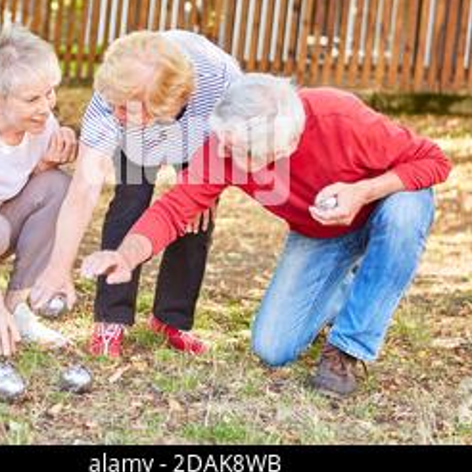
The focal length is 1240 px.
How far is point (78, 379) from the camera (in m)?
3.758
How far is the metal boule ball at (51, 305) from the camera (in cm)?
404.7
